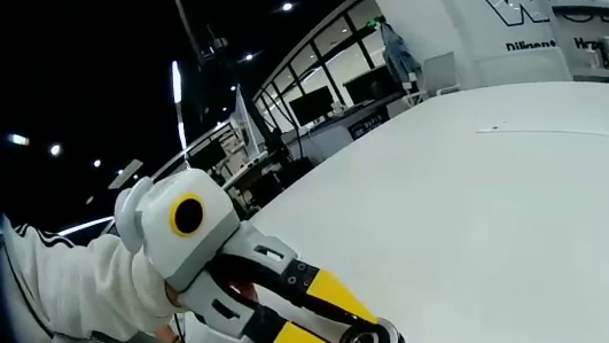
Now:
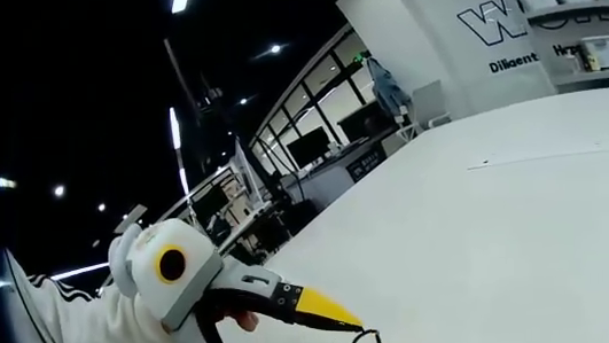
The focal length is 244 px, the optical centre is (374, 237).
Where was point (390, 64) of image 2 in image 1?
[404, 31]
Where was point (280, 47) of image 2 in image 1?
[292, 5]
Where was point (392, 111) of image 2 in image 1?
[401, 77]
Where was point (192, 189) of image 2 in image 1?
[189, 144]
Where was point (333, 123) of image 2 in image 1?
[338, 84]
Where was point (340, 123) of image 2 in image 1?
[345, 84]
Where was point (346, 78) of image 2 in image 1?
[357, 41]
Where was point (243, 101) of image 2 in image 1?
[249, 57]
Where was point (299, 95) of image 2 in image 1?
[307, 55]
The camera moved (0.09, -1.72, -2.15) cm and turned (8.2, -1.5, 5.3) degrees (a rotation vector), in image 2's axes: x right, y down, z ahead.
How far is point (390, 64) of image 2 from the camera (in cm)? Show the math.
Same point in image 1: (404, 31)
Lens distortion: too large to triangulate
Depth ~ 209.1 cm
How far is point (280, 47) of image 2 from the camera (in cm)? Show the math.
Same point in image 1: (292, 5)
Lens distortion: too large to triangulate
Depth ~ 267.4 cm
